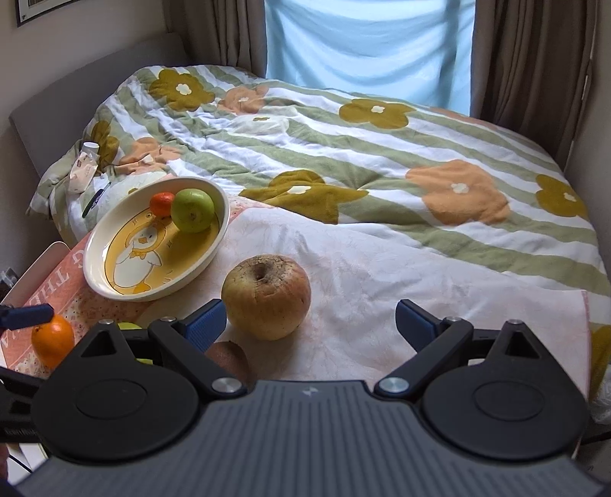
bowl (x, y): <99, 275>
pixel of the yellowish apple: <266, 296>
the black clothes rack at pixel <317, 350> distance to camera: black clothes rack not visible
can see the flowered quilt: 1
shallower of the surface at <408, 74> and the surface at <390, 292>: the surface at <390, 292>
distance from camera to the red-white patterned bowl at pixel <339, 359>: no red-white patterned bowl visible
